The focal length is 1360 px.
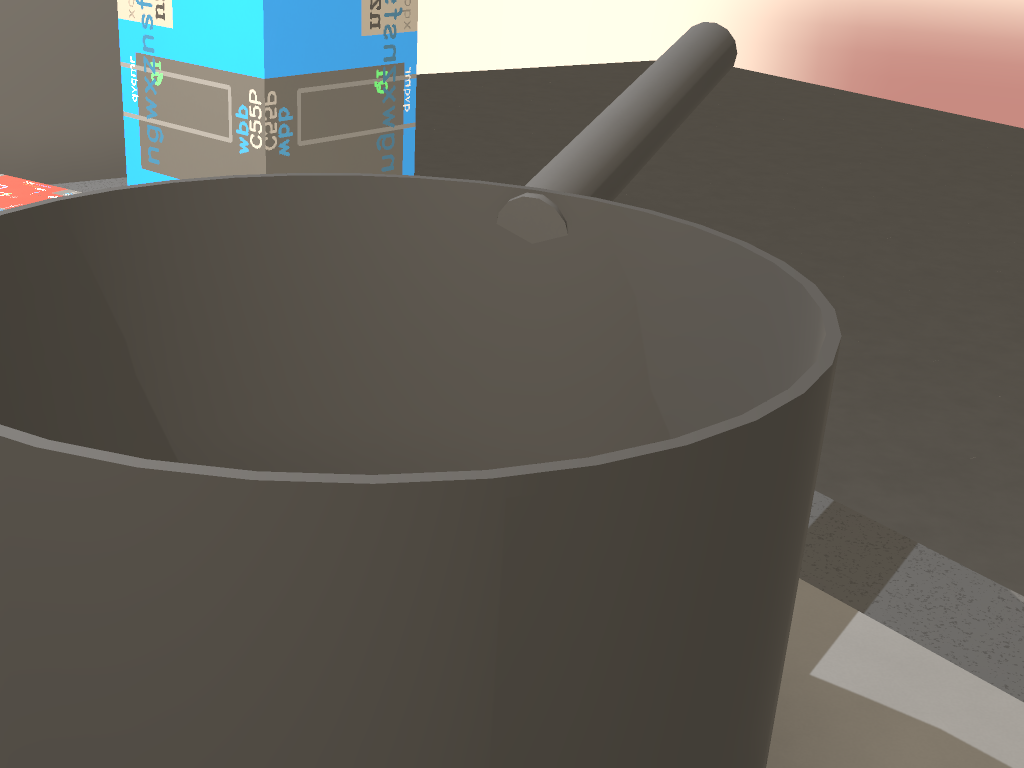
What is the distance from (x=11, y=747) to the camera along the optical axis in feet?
0.763

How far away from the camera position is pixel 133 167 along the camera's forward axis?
465mm

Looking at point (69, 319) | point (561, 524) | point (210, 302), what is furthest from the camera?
point (210, 302)

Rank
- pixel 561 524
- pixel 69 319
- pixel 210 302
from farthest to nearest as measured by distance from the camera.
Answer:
1. pixel 210 302
2. pixel 69 319
3. pixel 561 524

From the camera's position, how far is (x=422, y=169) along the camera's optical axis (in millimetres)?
3973

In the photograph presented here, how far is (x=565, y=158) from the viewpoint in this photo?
1.295ft

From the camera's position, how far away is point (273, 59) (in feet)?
1.350

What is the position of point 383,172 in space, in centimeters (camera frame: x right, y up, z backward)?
(-4.4, 7.2, -46.2)

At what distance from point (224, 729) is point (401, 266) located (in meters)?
0.195

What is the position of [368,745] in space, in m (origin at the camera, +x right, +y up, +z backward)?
(-0.023, -0.057, -0.216)

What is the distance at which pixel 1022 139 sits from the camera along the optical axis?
4.904 meters

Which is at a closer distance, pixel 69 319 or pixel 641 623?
pixel 641 623

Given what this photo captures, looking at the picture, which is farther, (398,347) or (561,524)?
(398,347)

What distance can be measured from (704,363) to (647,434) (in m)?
0.032

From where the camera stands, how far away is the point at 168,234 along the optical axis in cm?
36.4

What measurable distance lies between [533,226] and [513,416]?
5.7 centimetres

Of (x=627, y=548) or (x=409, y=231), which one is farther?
(x=409, y=231)

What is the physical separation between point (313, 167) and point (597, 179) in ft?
0.325

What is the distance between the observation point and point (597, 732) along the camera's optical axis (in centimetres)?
23.0

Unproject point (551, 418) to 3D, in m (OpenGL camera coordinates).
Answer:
(0.011, -0.010, -0.391)

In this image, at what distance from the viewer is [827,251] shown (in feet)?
10.983

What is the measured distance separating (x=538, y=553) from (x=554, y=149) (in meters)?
4.197

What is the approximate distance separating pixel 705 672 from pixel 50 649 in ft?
0.367
